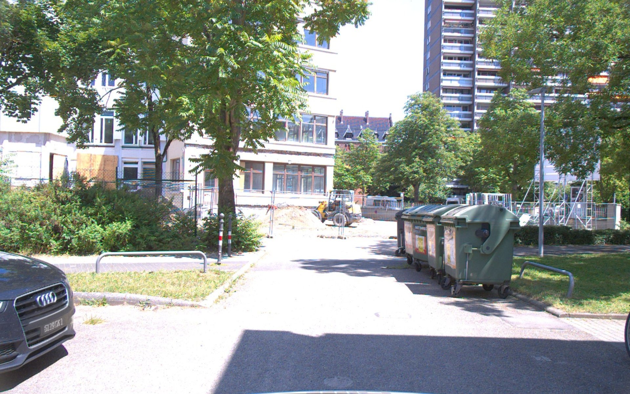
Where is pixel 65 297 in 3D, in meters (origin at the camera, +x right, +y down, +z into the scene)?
(-2.23, 0.87, 4.64)

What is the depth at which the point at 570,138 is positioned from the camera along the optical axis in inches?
702

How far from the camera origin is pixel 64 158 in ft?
149

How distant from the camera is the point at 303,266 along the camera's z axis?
12.3 meters

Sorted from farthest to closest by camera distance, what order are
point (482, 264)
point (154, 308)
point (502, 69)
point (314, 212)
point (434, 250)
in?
point (314, 212) → point (502, 69) → point (434, 250) → point (482, 264) → point (154, 308)

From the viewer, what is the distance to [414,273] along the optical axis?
11.7 meters

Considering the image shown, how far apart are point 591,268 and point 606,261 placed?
6.41 feet

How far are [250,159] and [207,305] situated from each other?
36465 mm

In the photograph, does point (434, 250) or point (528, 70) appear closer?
point (434, 250)

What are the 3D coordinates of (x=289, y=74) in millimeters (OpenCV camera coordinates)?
(-840, -3095, 14395)

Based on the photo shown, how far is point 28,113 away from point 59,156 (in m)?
33.7

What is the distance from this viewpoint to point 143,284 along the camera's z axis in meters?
8.10

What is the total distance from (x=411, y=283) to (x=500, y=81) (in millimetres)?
9088

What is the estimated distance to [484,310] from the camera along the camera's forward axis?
7365 millimetres

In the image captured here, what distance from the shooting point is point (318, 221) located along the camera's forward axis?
34.5 m

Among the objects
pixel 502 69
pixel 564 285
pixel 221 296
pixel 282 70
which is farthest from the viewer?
pixel 502 69

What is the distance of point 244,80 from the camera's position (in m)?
13.1

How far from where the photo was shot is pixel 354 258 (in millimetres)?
15071

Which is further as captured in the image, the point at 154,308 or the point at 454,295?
the point at 454,295

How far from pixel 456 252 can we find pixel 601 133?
1312 centimetres

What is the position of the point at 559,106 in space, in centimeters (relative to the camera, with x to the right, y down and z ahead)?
(877, -305, 1940)

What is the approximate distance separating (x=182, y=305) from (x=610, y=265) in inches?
398

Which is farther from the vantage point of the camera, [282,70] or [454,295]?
[282,70]
